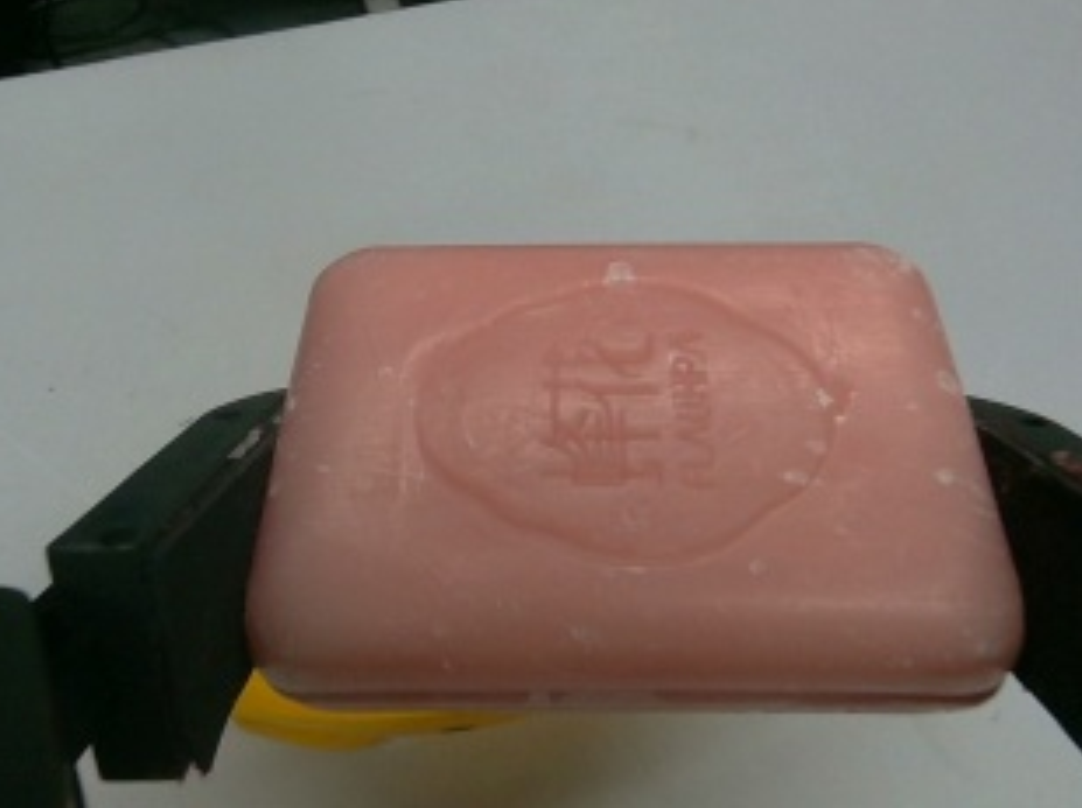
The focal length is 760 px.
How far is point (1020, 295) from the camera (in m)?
0.25
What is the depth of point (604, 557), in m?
0.07
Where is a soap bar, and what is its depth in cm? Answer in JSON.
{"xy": [628, 477], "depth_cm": 7.5}
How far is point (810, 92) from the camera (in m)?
0.31
